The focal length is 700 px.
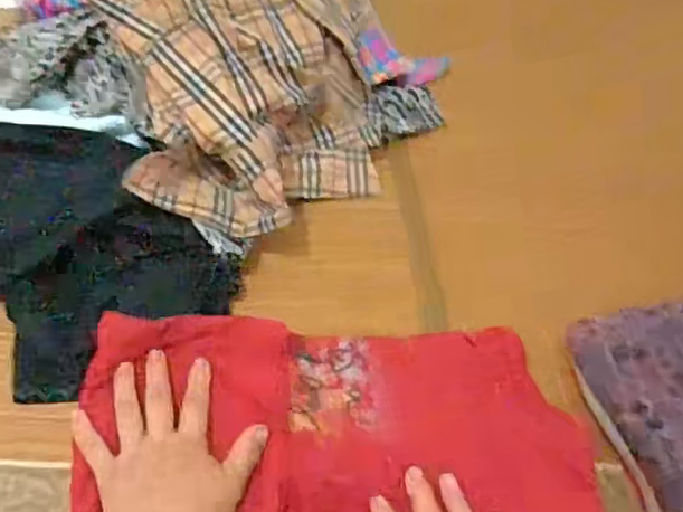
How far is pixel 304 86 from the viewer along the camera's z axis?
27.72 inches

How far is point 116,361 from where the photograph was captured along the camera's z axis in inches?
22.47

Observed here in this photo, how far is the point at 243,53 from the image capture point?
0.66 m

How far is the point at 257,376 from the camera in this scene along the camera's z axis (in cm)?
58.5

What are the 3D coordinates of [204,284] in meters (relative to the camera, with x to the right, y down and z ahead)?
(-0.125, 0.025, 0.625)

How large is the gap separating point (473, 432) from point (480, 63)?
109.5cm

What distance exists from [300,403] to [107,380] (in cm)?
15.7

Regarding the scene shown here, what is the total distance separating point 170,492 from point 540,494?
0.903ft

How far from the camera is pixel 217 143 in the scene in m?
0.62

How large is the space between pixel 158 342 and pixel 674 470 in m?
0.40

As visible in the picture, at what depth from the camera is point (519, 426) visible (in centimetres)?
57.7

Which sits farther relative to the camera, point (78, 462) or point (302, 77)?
point (302, 77)

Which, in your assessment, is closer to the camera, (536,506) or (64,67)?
(536,506)

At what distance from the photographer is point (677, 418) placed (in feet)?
1.86

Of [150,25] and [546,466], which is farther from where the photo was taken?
[150,25]

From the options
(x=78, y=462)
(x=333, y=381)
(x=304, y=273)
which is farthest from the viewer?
(x=304, y=273)

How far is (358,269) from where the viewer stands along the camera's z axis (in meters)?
0.70

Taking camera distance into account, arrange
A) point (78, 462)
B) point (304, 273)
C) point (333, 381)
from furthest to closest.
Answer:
1. point (304, 273)
2. point (333, 381)
3. point (78, 462)

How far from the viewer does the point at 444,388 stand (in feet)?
1.97

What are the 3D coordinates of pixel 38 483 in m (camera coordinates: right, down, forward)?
(-0.225, 0.167, 0.514)

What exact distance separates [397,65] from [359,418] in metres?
0.52

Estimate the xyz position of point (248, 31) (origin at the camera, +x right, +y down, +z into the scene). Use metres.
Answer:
(-0.092, -0.220, 0.672)

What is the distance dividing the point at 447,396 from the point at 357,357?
8.1 cm
